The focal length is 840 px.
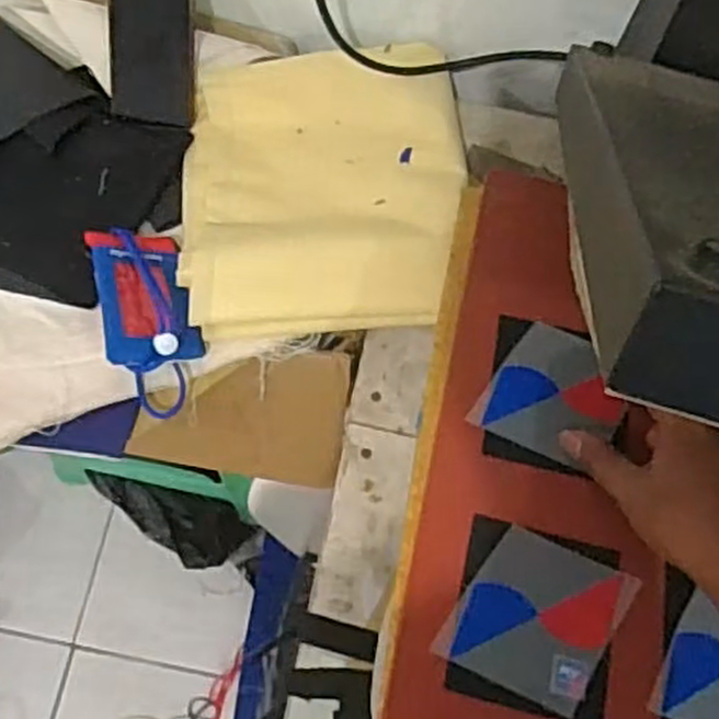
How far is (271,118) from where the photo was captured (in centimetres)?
76.0

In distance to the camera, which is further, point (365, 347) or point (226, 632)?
point (226, 632)

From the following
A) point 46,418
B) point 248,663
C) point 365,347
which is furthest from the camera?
point 248,663

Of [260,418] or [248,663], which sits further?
[248,663]

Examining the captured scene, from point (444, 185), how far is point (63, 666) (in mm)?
881

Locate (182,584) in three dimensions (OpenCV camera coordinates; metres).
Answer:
(-0.250, 0.316, 1.202)

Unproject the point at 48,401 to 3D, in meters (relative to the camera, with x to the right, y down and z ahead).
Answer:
(-0.240, 0.032, 0.647)

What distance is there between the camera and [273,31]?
31.15 inches

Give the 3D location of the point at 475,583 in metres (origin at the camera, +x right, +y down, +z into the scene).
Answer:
(0.067, 0.130, 0.505)

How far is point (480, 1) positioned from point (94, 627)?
37.69 inches

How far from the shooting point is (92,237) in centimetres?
67.0

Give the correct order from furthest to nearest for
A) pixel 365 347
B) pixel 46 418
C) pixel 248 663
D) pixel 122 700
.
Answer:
pixel 122 700, pixel 248 663, pixel 365 347, pixel 46 418

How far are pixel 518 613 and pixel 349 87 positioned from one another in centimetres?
48.3

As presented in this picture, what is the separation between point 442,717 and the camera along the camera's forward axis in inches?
18.96

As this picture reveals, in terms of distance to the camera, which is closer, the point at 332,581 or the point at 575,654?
the point at 575,654

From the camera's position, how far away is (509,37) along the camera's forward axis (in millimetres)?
756

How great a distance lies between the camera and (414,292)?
2.207 feet

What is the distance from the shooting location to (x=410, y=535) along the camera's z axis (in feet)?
1.710

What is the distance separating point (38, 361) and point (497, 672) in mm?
413

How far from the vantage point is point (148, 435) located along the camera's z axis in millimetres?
689

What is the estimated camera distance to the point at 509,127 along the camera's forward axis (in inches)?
31.20

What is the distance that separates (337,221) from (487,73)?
0.831 ft

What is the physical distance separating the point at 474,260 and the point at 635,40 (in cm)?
27.7
